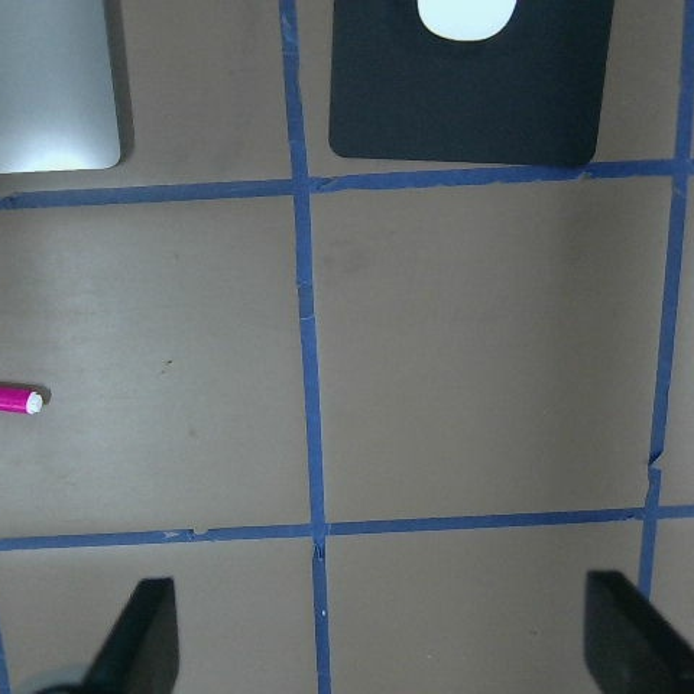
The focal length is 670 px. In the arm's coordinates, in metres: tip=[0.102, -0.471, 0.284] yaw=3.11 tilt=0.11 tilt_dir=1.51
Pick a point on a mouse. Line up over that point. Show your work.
Mouse: at (457, 20)
Spot straight below the gripper: (347, 346)
Gap right in the picture ≈ 0.066 m
Gap up in the picture ≈ 0.195 m
Picture right, in the arm's axes = (cos(yaw), sin(yaw)) = (cos(3.11), sin(3.11)) = (-1.000, 0.032)
Picture up, in the arm's axes = (-sin(yaw), cos(yaw)) = (-0.032, -1.000)
Move = gap right × picture right + gap up × picture up = 0.066 × (-1.000, 0.032) + 0.195 × (-0.032, -1.000) = (-0.072, -0.193) m
Goal = tip + move = (0.102, -0.471) + (-0.072, -0.193) = (0.030, -0.664) m
Length of the move = √((-0.072)² + (-0.193)²) = 0.206 m
Lined up before moving (within 0.02 m)? 0.206 ≥ 0.02, so no
